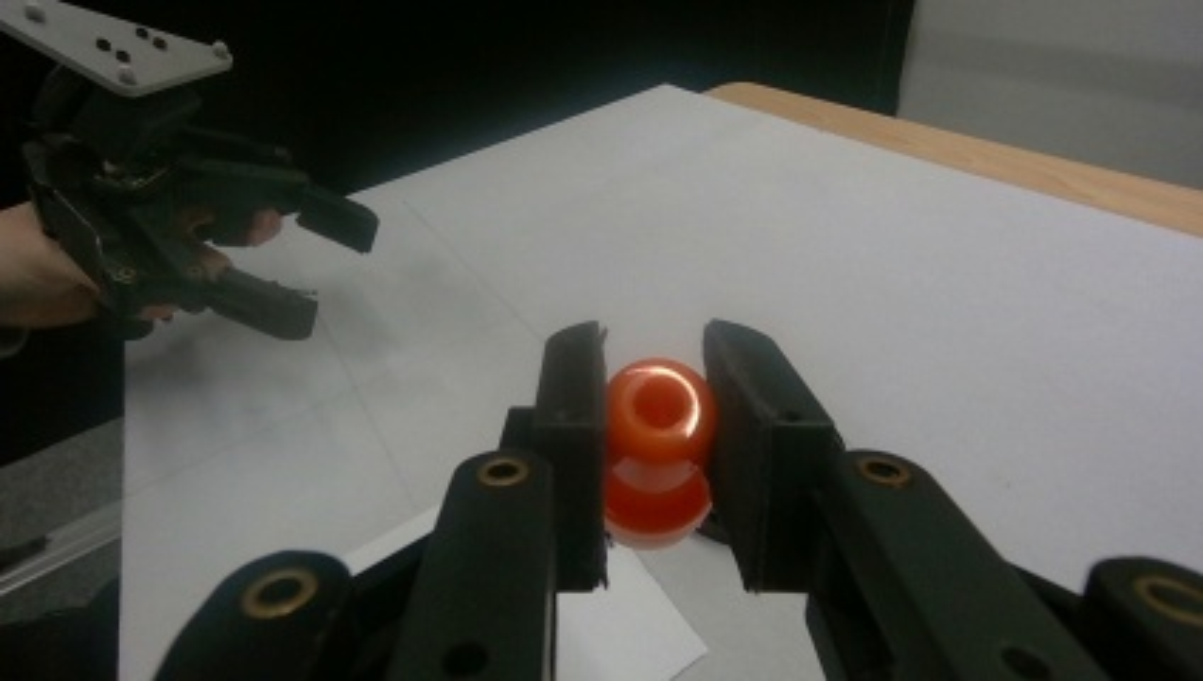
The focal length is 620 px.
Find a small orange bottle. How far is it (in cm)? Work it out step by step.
Position in the image: (662, 415)
Opposite edges: (658, 547), (663, 359)
Span in pixels = sqrt((663 - 658)^2 + (547 - 359)^2) = 188 px
Physical span ≈ 3.0 cm
Depth = focal length * physical span / span in pixels = 620 * 3.0 / 188 = 9.9 cm
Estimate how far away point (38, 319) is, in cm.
29.4
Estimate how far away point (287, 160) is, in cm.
31.9
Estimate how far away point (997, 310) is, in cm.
29.2
